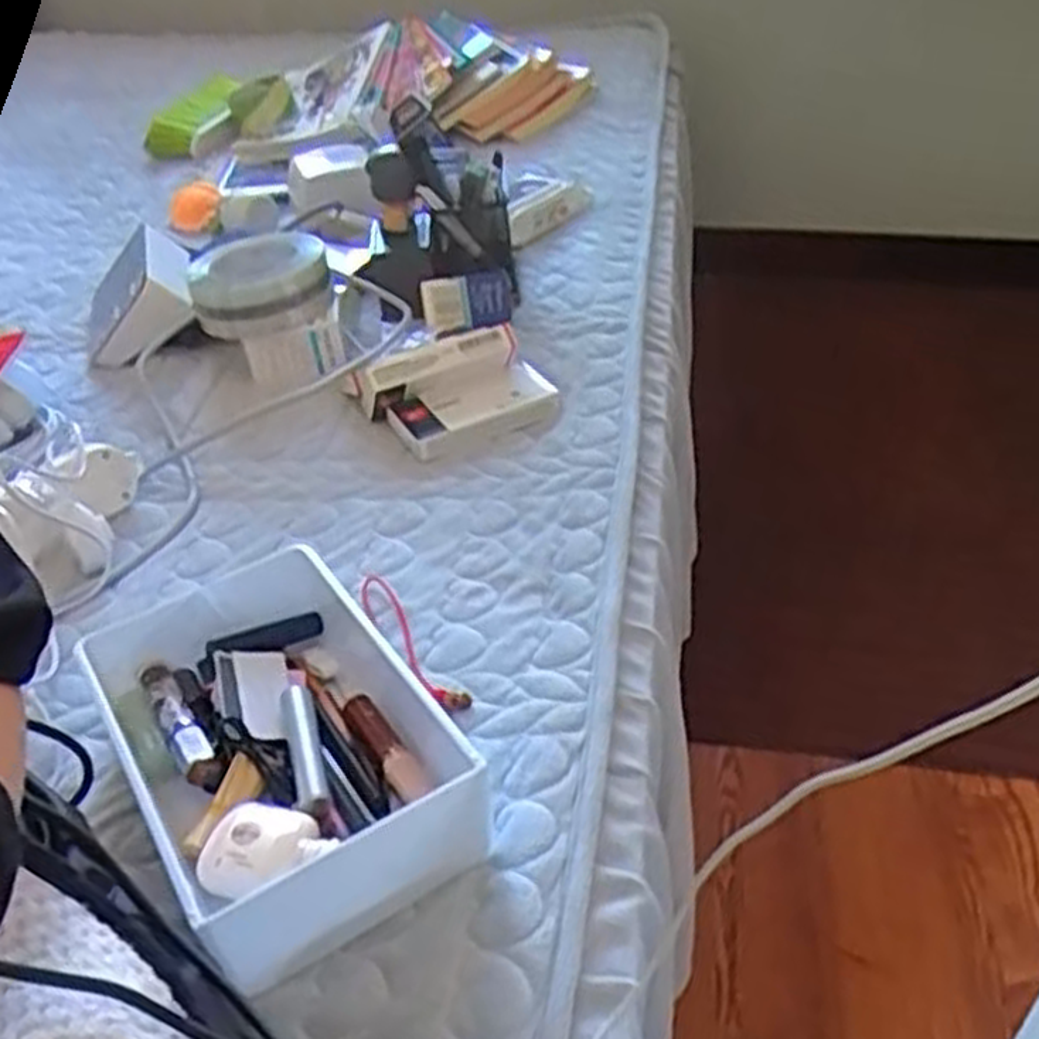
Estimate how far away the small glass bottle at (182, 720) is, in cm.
60.0
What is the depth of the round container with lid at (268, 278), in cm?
94.5
